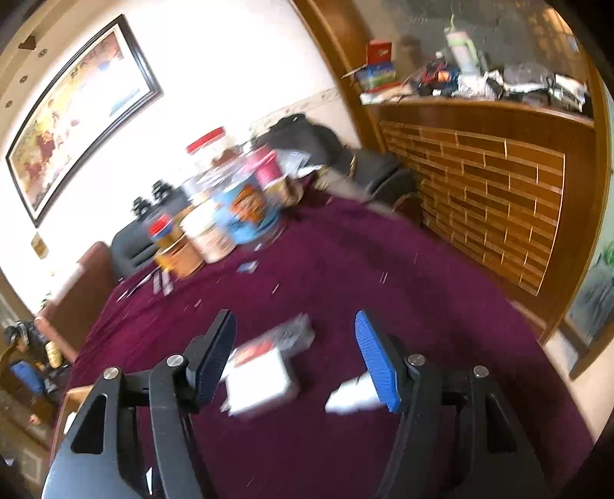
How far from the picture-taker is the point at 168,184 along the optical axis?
148.1cm

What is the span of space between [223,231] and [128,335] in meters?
0.326

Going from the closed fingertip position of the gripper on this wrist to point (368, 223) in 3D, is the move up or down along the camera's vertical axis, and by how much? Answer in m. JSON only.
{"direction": "up", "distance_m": 0.076}

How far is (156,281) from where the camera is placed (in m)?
0.552

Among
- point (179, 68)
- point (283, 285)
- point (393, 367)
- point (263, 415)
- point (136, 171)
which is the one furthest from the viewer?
point (136, 171)

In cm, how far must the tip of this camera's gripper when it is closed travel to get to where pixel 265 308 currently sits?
18.7

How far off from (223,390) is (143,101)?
179.6cm

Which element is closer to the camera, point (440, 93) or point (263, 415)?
point (263, 415)

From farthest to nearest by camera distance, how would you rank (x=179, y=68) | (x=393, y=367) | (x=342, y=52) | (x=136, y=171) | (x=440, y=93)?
1. (x=136, y=171)
2. (x=179, y=68)
3. (x=342, y=52)
4. (x=440, y=93)
5. (x=393, y=367)

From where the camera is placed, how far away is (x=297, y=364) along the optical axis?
0.220 m

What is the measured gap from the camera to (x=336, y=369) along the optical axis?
0.198 meters

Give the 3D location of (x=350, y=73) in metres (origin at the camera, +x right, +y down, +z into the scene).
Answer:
(0.255, -0.821, 0.840)

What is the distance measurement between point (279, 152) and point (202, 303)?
1.091 m

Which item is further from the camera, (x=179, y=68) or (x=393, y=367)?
(x=179, y=68)

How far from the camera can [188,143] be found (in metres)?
1.402

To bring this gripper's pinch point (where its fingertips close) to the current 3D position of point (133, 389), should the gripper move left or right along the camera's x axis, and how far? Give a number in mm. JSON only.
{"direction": "left", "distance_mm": 58}

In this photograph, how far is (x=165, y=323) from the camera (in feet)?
1.246

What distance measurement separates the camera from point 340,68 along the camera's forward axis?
3.655 feet

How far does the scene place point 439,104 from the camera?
558 mm

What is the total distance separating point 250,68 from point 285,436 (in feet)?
5.932

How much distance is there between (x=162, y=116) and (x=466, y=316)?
72.11 inches

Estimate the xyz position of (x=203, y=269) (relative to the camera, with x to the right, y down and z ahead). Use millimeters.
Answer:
(-196, 38, 477)

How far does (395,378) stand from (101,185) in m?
2.073

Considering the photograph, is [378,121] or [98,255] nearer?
[378,121]

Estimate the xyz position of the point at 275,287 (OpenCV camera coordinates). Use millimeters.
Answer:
(-27, 50, 332)

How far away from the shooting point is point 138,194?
146.1 cm

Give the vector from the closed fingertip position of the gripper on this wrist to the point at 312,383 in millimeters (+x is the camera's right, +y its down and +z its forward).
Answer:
(15, 87, 67)
